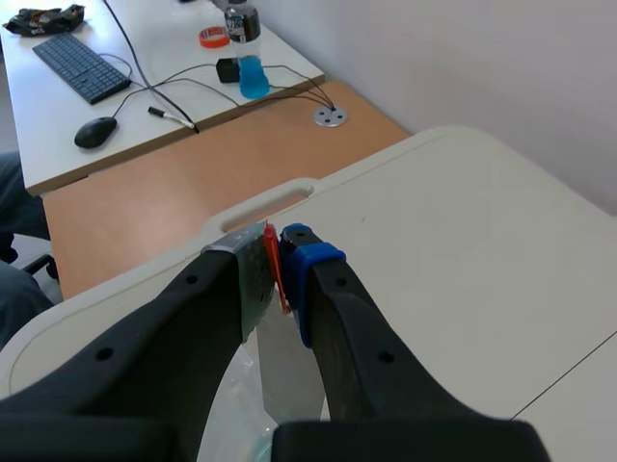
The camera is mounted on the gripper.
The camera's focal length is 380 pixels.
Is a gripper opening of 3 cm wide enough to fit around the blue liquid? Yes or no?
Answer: no
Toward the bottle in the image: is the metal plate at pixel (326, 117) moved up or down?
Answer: up
